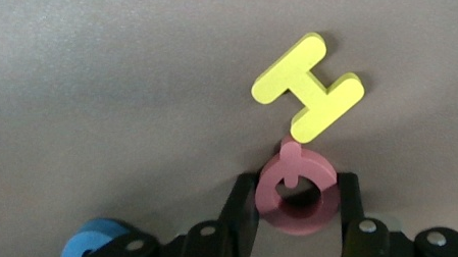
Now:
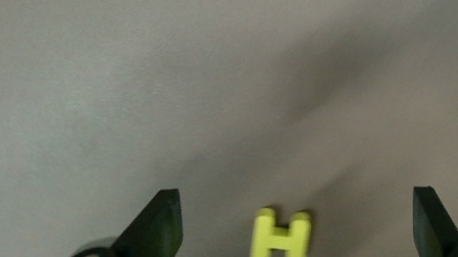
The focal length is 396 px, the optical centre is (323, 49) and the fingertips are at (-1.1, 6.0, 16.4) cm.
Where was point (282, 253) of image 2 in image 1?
[298, 106]
